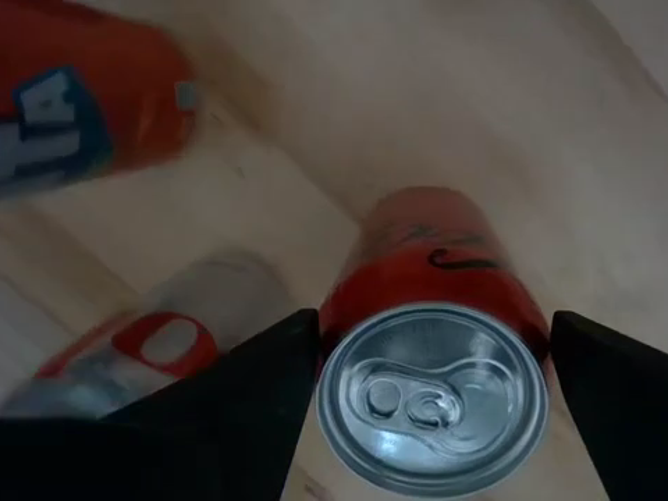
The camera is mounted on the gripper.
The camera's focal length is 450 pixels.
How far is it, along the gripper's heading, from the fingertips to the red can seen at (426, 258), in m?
Close to 0.007 meters.

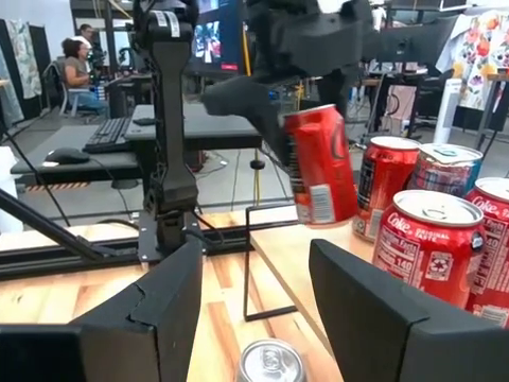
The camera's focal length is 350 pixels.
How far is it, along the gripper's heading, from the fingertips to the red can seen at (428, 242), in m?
Close to 0.097 meters.

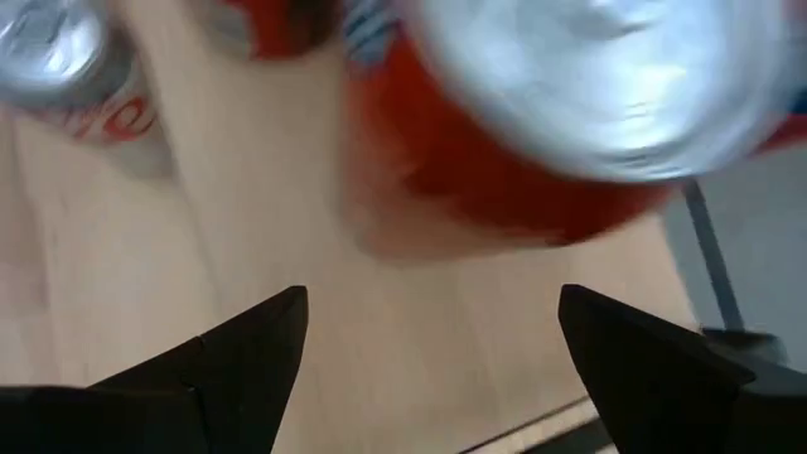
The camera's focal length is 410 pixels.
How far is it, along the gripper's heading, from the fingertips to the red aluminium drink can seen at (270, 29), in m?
Close to 0.056 meters.

